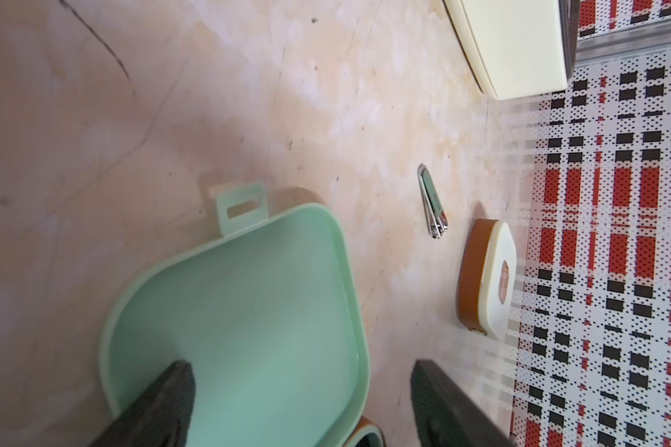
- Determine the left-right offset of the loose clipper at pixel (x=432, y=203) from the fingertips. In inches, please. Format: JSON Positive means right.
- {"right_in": 4.2}
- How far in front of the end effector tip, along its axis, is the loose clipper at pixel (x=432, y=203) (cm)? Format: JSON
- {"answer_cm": 15.3}
